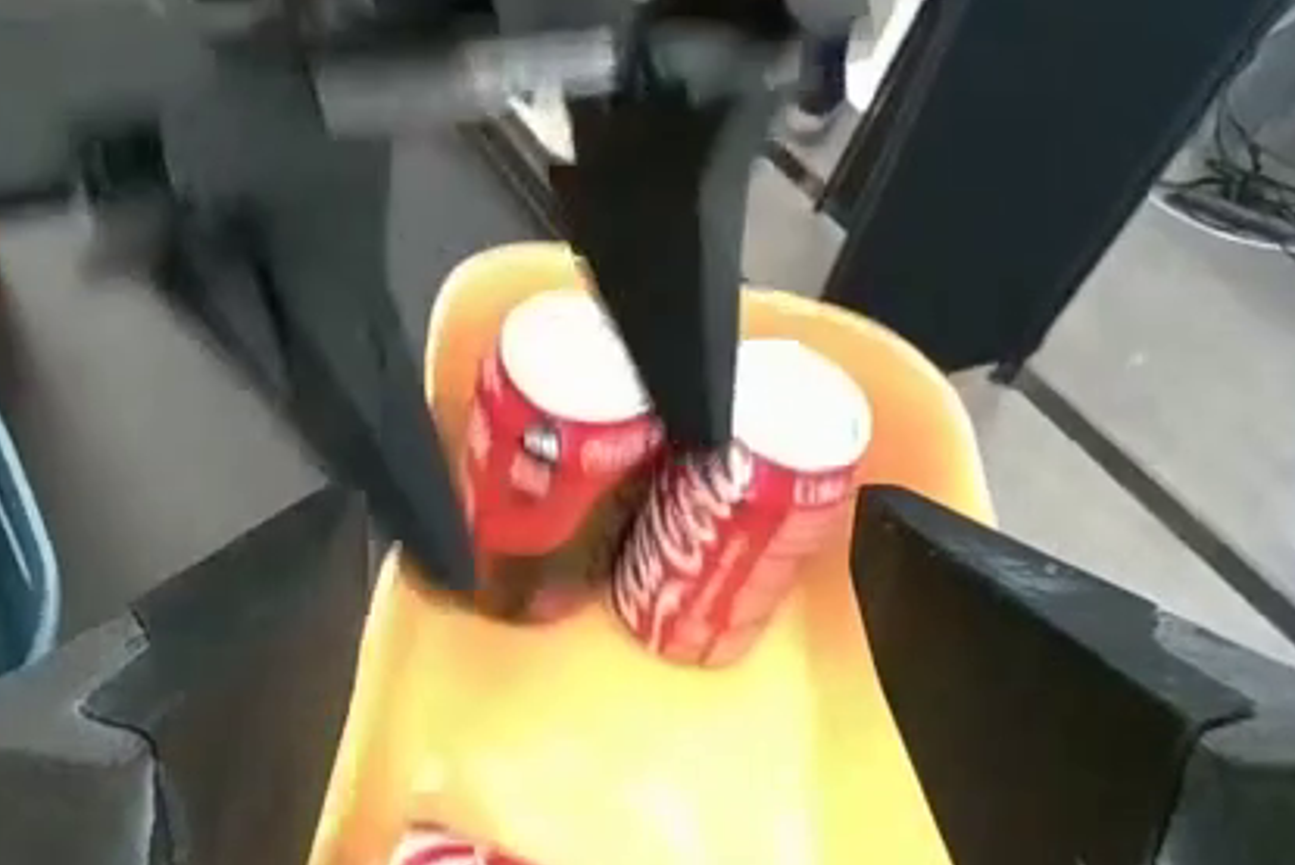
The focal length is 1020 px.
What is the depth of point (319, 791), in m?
0.090
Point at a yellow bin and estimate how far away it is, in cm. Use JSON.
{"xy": [709, 791], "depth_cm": 35.7}
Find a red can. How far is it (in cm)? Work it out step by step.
Location: (566, 435)
Endpoints: (467, 439), (644, 477)
Apparent span = sqrt((644 - 467)^2 + (477 - 439)^2) = 181 px
Actual span: about 6.1 cm
Distance from the camera = focal length * actual span / apparent span = 1020 * 6.1 / 181 = 34.4 cm
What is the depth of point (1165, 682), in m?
0.063
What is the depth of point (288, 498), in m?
0.417
